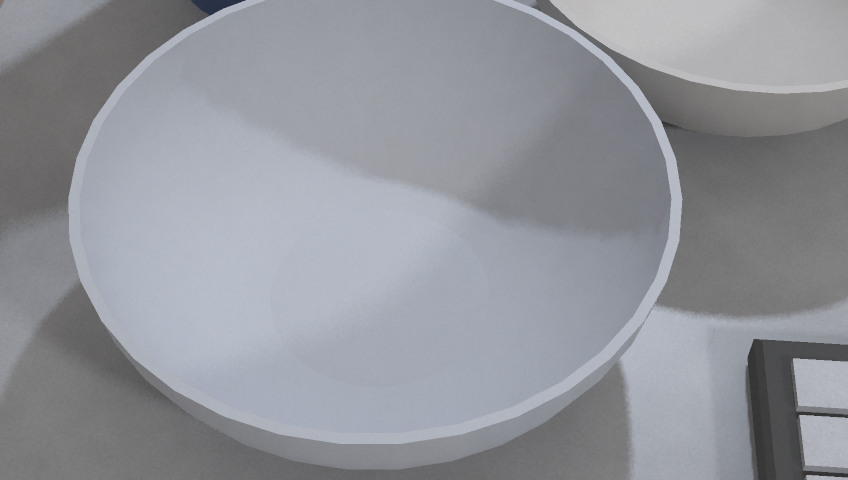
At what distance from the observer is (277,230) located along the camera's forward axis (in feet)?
1.44

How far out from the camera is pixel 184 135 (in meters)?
0.43

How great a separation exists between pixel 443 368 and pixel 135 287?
0.09 meters

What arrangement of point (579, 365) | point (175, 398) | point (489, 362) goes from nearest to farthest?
point (175, 398) → point (579, 365) → point (489, 362)

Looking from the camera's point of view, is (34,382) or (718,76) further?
(718,76)

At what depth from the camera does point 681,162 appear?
18.37 inches

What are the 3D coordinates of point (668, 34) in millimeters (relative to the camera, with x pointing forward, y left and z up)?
(500, -89, 75)

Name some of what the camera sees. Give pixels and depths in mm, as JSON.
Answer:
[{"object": "bowl", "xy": [375, 224], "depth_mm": 444}]

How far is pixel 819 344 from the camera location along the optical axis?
404mm

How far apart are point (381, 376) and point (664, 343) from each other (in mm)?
88

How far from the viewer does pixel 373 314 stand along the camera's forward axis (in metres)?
0.42

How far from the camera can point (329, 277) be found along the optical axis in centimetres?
43.0

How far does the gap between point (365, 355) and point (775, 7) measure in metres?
0.21

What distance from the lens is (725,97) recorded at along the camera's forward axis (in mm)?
413

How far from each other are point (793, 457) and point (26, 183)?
0.853 ft

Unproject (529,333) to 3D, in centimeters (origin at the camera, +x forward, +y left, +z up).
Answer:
(41.4, -3.2, -2.8)

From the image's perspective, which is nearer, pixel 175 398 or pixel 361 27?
pixel 175 398

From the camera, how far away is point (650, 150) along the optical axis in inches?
15.70
